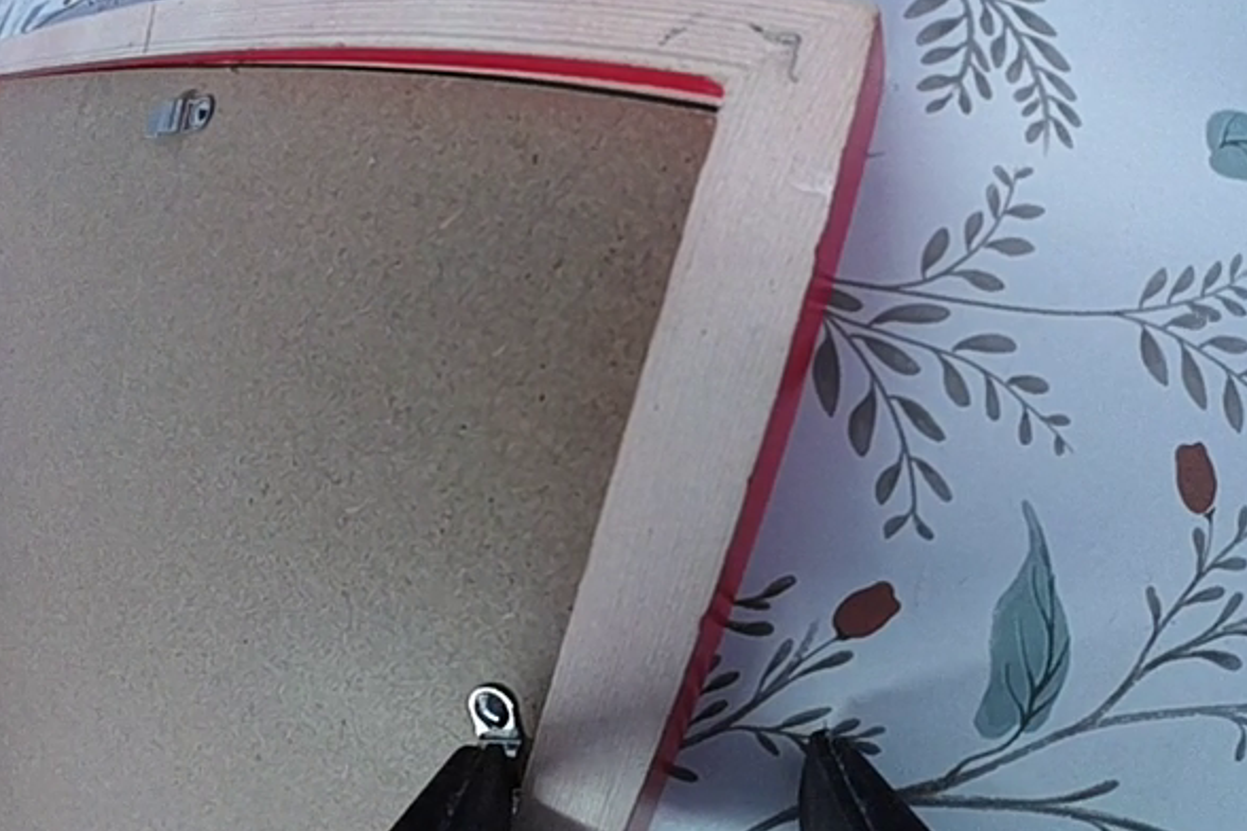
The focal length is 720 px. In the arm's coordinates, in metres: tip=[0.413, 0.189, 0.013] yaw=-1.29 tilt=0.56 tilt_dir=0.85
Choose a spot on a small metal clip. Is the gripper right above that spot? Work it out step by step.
Small metal clip: at (181, 115)
Spot straight below the gripper: (654, 777)
Offset right in the picture ~ -0.108 m
Offset up in the picture ~ 0.122 m
Picture right, in the arm's axes = (cos(yaw), sin(yaw)) = (cos(-1.29), sin(-1.29)) = (0.277, -0.961)
Picture up, in the arm's axes = (-sin(yaw), cos(yaw)) = (0.961, 0.277)
Move = offset right * picture right + offset up * picture up = -0.108 * (0.277, -0.961) + 0.122 * (0.961, 0.277) = (0.087, 0.138) m
Goal = tip + move = (0.413, 0.189) + (0.087, 0.138) = (0.500, 0.327) m
Distance to move = sqrt(0.087**2 + 0.138**2) = 0.163 m
Lined up (within 0.02 m)? 0.163 >= 0.02, so no
